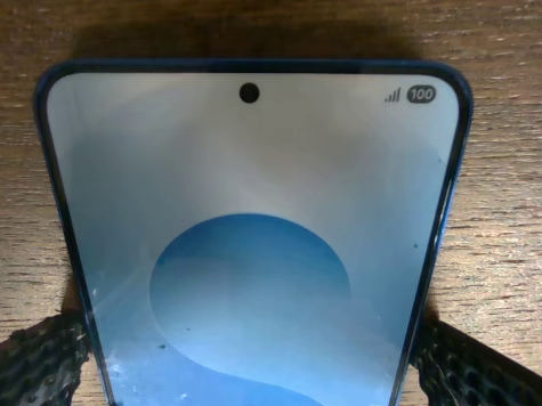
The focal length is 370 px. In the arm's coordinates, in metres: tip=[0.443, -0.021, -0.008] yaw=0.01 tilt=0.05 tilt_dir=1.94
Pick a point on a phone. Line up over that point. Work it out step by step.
Phone: pixel (253, 175)
Going straight down, the gripper lands at: (252, 336)
Gap right in the picture ≈ 0.000 m
Gap up in the picture ≈ 0.046 m
Picture right, in the arm's axes = (cos(yaw), sin(yaw)) = (cos(0.01), sin(0.01)) = (1.000, 0.010)
Picture up, in the arm's axes = (-sin(yaw), cos(yaw)) = (-0.010, 1.000)
Move = gap right × picture right + gap up × picture up = 0.000 × (1.000, 0.010) + 0.046 × (-0.010, 1.000) = (0.000, 0.046) m
Target = tip + move = (0.443, -0.021) + (0.000, 0.046) = (0.443, 0.025) m
Distance to move = √(0.000² + 0.046²) = 0.046 m
Lined up before the move (within 0.02 m)? 0.046 ≥ 0.02, so no
